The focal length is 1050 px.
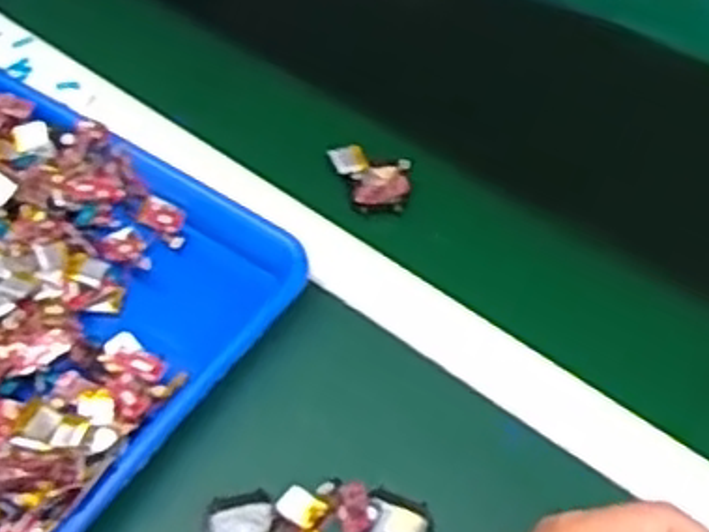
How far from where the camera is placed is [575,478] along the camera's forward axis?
0.59m

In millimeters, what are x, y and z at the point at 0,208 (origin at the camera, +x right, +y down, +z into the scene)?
(-216, -35, 626)

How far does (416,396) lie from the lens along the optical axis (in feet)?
1.99

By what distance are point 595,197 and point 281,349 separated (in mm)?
898

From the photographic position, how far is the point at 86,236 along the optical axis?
0.64 meters

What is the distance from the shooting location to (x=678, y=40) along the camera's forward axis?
0.90 meters

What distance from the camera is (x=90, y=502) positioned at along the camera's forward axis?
52.2 cm

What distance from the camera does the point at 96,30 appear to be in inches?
33.43

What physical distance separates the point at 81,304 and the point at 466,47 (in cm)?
92.6

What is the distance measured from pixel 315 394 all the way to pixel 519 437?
0.11m

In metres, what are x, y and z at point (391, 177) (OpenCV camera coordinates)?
(0.024, -0.058, 0.676)

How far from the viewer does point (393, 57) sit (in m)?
1.43

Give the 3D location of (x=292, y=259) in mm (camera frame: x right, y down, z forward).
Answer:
(-36, -5, 610)

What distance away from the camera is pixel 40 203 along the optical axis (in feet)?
2.08

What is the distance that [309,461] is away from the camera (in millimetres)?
575

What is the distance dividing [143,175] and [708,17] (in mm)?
510

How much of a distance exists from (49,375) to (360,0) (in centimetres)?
93.3
